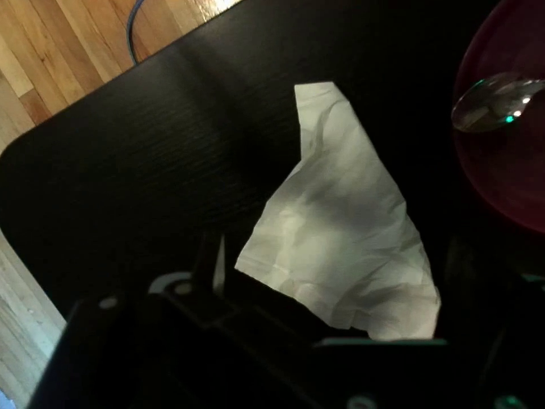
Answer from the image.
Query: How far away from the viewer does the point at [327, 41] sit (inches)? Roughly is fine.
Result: That's 11 inches.
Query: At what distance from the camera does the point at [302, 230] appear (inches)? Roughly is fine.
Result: Maybe 13 inches.
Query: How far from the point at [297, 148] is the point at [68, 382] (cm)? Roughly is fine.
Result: The distance is about 26 centimeters.
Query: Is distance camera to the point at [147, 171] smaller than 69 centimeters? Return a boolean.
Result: true
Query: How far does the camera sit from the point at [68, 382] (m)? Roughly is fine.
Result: Somewhere near 0.08 meters.
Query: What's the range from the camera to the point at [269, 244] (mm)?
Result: 342 millimeters or so.
